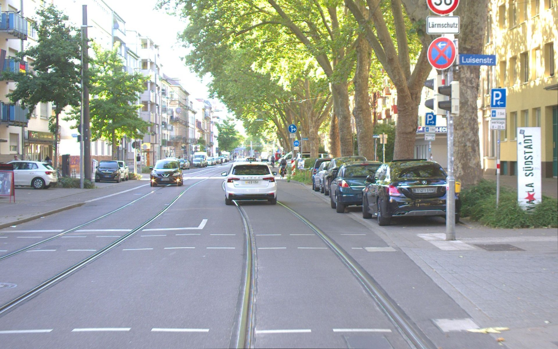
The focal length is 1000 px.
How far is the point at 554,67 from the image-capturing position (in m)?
54.8

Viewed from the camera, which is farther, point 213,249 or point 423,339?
point 213,249

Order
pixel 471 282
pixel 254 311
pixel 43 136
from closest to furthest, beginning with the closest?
1. pixel 254 311
2. pixel 471 282
3. pixel 43 136

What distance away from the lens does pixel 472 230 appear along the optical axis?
2068 centimetres

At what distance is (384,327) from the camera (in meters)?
9.11

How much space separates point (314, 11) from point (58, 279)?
5000 cm

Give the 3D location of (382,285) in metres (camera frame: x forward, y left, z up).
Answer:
(12.03, -1.27, -1.37)

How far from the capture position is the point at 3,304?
34.9 feet

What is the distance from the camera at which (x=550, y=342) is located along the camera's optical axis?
808 centimetres

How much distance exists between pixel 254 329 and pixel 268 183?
74.5ft

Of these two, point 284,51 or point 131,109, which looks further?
point 131,109

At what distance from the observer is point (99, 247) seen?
57.8 feet

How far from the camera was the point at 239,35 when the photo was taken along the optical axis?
201ft

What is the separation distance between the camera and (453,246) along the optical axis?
1741 centimetres

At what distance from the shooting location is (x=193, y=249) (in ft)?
54.9

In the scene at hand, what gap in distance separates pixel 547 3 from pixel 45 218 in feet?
130

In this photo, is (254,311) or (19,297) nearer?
(254,311)

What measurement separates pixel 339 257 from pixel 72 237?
652 centimetres

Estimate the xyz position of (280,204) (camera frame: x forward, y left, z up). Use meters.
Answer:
(32.25, -0.11, -1.07)

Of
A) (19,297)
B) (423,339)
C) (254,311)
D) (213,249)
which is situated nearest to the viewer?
(423,339)

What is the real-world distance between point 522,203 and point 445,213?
164cm

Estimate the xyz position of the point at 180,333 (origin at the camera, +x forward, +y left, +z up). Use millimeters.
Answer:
(8775, 852, -1418)

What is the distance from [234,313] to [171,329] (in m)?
1.09
